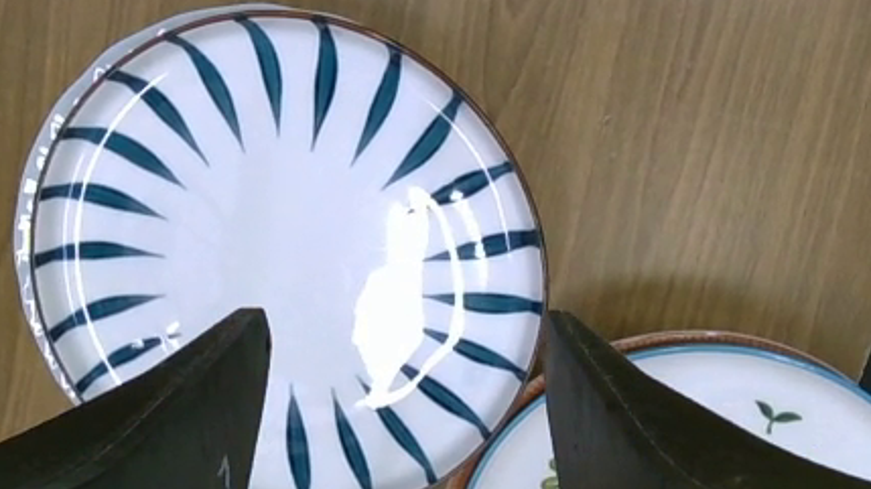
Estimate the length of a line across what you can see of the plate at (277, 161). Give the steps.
Real span ≈ 20.8 cm
Edges: (56, 109), (515, 397)
Apparent span = sqrt((515 - 56)^2 + (397 - 109)^2) = 542 px
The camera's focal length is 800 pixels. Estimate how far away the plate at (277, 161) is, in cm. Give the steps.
Depth = focal length * real span / apparent span = 800 * 20.8 / 542 = 30.7 cm
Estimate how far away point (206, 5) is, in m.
0.333
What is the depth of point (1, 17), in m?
0.342
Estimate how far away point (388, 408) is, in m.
0.322
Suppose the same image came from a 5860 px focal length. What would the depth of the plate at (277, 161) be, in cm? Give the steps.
Depth = focal length * real span / apparent span = 5860 * 20.8 / 542 = 224.9 cm
